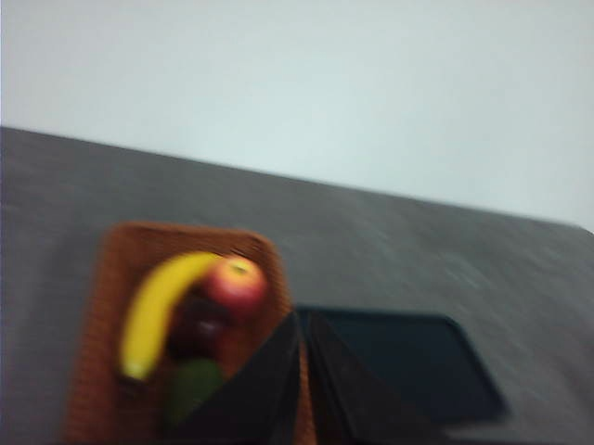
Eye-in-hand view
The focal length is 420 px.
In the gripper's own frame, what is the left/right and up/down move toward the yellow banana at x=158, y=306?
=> 0.147 m to the left, 0.155 m down
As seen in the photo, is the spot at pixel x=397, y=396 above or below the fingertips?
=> below
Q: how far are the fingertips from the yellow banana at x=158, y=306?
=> 0.338 m
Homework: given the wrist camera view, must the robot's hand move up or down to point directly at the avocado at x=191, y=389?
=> down
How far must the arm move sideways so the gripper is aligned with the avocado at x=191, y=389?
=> 0.094 m to the left
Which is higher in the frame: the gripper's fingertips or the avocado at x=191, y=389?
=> the gripper's fingertips
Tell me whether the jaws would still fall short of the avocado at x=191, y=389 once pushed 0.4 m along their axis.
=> no
